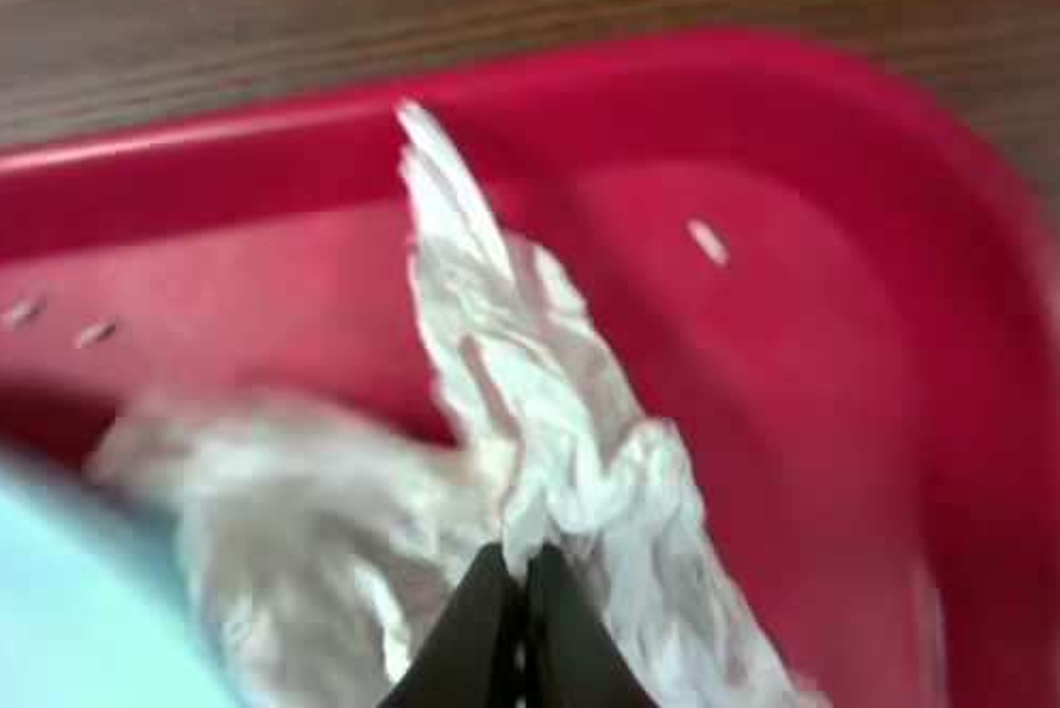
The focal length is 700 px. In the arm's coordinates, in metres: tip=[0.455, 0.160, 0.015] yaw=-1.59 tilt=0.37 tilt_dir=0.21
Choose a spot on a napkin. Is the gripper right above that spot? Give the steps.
Napkin: at (526, 431)
Going straight down, the gripper lands at: (525, 540)
Gap right in the picture ≈ 0.001 m
Gap up in the picture ≈ 0.020 m
Picture right, in the arm's axes = (cos(yaw), sin(yaw)) = (cos(-1.59), sin(-1.59)) = (-0.019, -1.000)
Picture up, in the arm's axes = (-sin(yaw), cos(yaw)) = (1.000, -0.019)
Move = gap right · picture right + gap up · picture up = 0.001 · (-0.019, -1.000) + 0.020 · (1.000, -0.019) = (0.020, -0.001) m
Goal = tip + move = (0.455, 0.160) + (0.020, -0.001) = (0.475, 0.159) m
Length of the move = √(0.020² + (-0.001)²) = 0.02002 m
Lined up (within 0.02 m)? 0.02002 ≥ 0.02, so no
